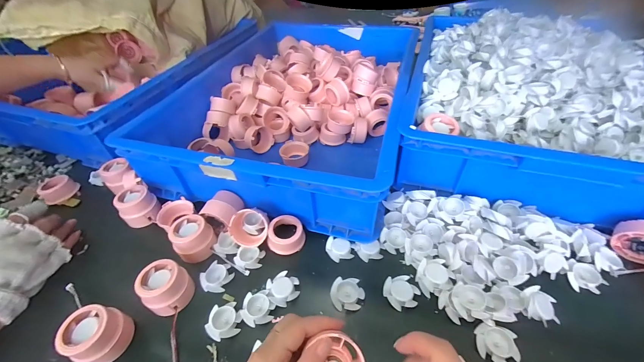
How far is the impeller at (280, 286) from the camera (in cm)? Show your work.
Edge pixels: (283, 270), (283, 307)
Physical span: about 4.7 cm
Apparent span = 307 - 270 = 37 px
Focal length: about 280 px
Distance = focal length * physical span / apparent span = 280 * 4.7 / 37 = 35.6 cm
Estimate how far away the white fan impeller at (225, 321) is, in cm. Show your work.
Edge pixels: (217, 304), (217, 341)
Physical span: about 4.4 cm
Apparent span = 341 - 304 = 37 px
Distance = focal length * physical span / apparent span = 280 * 4.4 / 37 = 33.3 cm
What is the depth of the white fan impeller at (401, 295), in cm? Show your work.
Edge pixels: (382, 293), (420, 293)
Physical span: about 4.7 cm
Apparent span = 420 - 382 = 38 px
Distance = focal length * physical span / apparent span = 280 * 4.7 / 38 = 34.6 cm
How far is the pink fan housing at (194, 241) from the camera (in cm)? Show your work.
Edge pixels: (181, 217), (204, 260)
Physical span: about 7.1 cm
Apparent span = sqrt((204 - 181)^2 + (260 - 217)^2) = 49 px
Distance = focal length * physical span / apparent span = 280 * 7.1 / 49 = 40.6 cm
